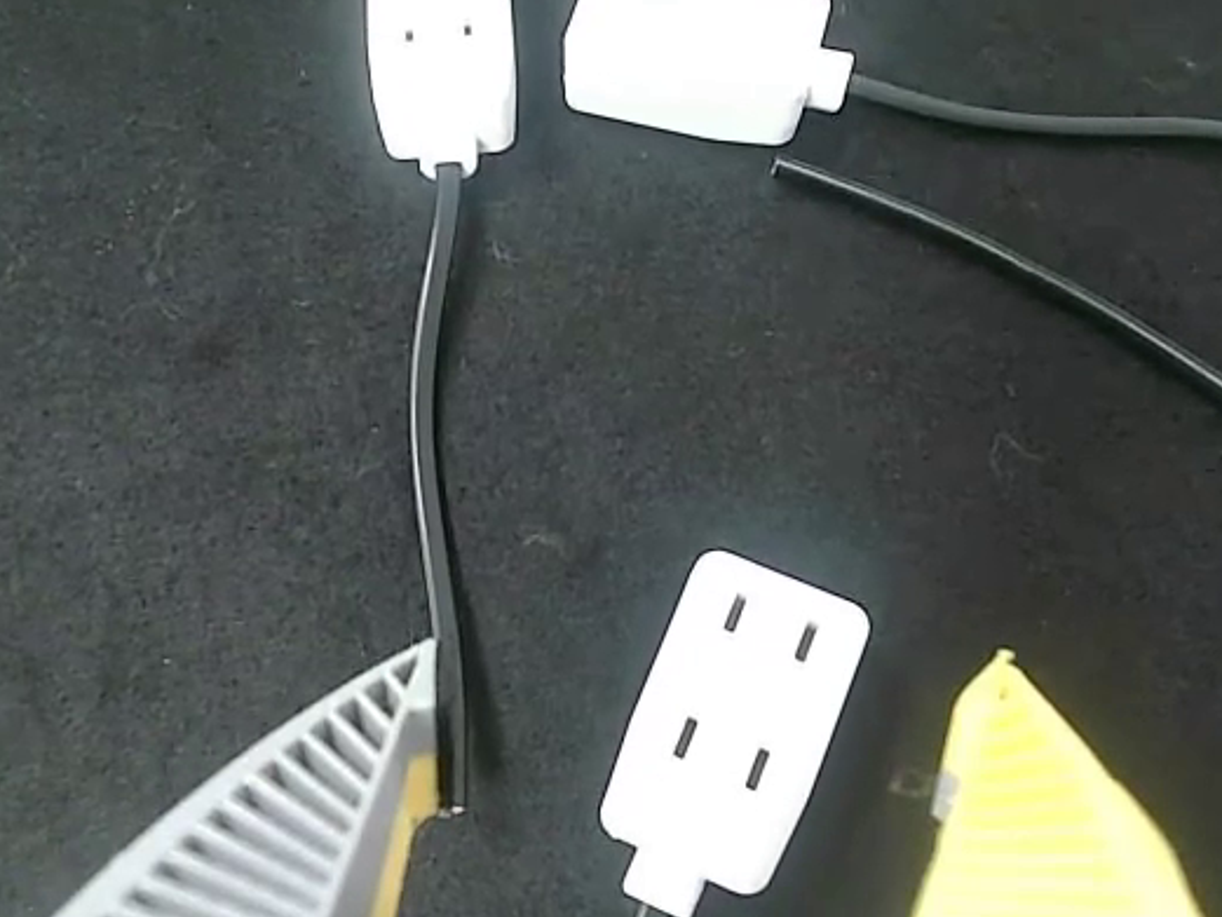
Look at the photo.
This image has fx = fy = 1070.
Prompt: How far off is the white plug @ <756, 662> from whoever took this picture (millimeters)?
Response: Maybe 166 mm.

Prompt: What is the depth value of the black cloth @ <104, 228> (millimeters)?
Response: Approximately 223 mm.

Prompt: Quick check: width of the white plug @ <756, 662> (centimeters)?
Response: That'd be about 2.8 cm.

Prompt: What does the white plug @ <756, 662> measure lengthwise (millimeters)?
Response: 55 mm or so.

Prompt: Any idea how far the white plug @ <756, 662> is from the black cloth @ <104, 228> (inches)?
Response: roughly 6.2 in

